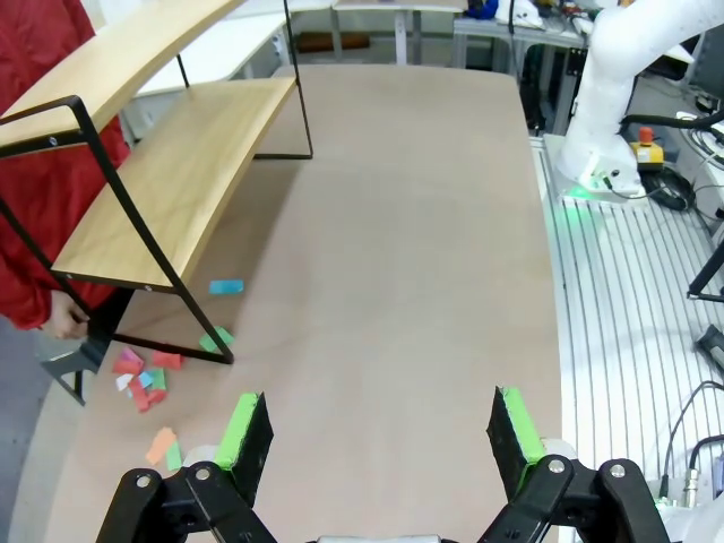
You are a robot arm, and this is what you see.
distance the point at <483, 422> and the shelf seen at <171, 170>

roughly 473 mm

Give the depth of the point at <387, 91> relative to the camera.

roughly 843 mm

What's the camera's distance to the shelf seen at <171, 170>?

roughly 458 mm

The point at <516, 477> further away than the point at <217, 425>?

no

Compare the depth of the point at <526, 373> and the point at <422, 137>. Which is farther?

the point at <422, 137>

